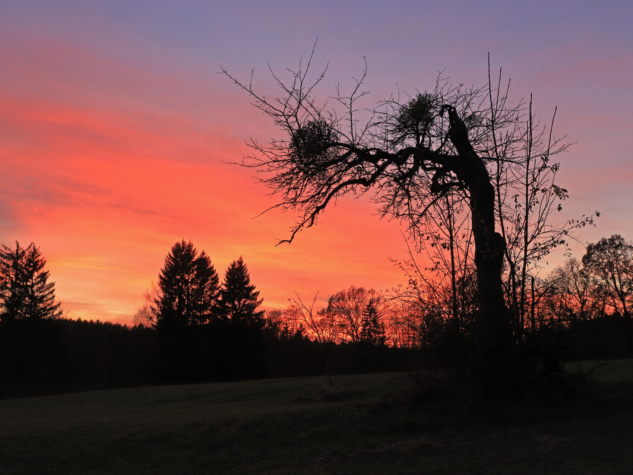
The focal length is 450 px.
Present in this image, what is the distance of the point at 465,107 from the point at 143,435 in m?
9.65

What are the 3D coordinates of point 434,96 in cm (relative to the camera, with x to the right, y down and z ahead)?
(236, -284, 919)

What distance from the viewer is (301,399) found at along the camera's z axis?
51.0 feet

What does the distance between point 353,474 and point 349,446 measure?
1305 millimetres

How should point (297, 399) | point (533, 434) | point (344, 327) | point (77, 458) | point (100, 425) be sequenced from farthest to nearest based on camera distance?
point (344, 327) > point (297, 399) > point (100, 425) > point (77, 458) > point (533, 434)

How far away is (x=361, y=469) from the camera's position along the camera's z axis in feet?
21.0

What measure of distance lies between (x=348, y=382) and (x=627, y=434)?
1215 cm

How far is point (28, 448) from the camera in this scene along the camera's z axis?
9119mm

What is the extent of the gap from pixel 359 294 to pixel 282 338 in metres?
9.44

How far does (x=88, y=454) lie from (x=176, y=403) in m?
11.8

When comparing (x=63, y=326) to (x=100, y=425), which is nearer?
(x=100, y=425)

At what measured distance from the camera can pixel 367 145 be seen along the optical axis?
9363mm

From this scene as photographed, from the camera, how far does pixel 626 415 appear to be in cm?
738

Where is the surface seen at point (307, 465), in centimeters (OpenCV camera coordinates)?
(-15, 348, 693)

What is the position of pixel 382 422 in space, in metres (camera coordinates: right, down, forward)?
(1.23, 3.46, 8.54)

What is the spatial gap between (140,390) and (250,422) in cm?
2055

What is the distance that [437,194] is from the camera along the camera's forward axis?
9177mm

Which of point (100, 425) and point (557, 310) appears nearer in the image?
point (557, 310)

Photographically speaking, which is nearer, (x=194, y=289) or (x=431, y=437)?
(x=431, y=437)

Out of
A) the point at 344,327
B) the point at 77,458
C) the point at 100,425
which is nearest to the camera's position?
the point at 77,458

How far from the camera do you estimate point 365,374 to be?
2354 centimetres

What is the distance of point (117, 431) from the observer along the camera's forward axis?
10237 mm

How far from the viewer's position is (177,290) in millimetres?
44862
